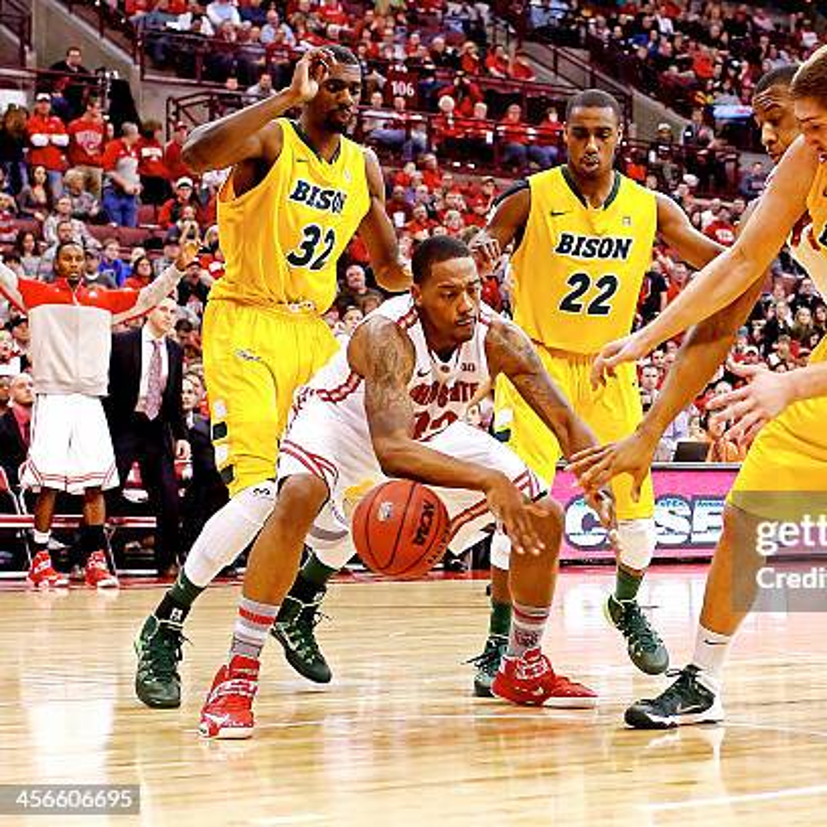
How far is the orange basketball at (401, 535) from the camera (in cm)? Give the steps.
Edges: (401, 478), (401, 580)
Actual size ≈ 30.1 cm
Apparent size = 580 - 478 = 102 px
Focal length ≈ 1810 px
Depth = focal length × actual size / apparent size = 1810 × 30.1 / 102 = 534.1 cm
